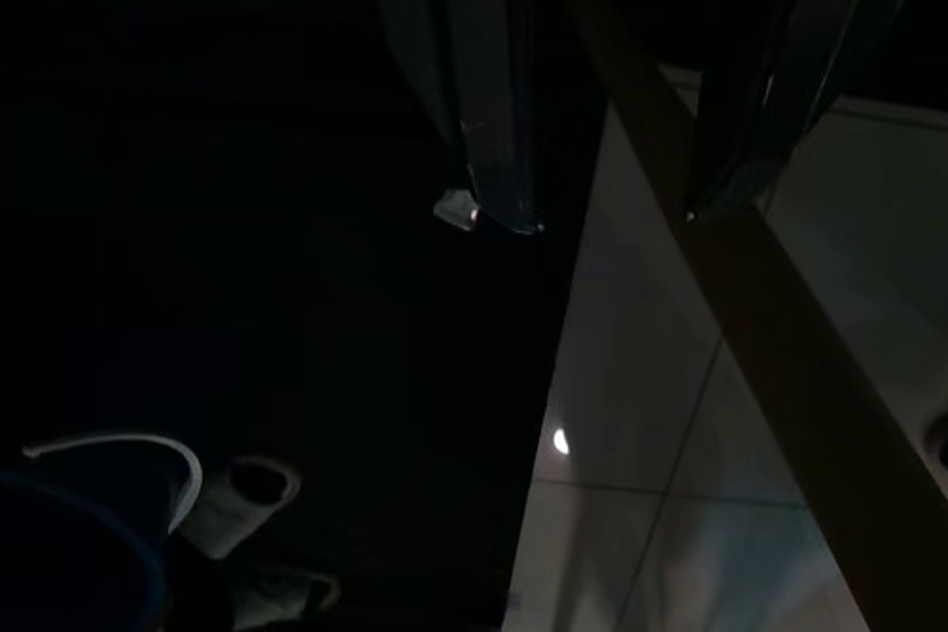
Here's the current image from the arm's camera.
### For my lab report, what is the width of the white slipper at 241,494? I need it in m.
0.093 m, roughly.

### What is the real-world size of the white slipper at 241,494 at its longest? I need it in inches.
Around 6.2 in, longest side.

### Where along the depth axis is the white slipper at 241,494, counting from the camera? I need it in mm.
That's 1003 mm.

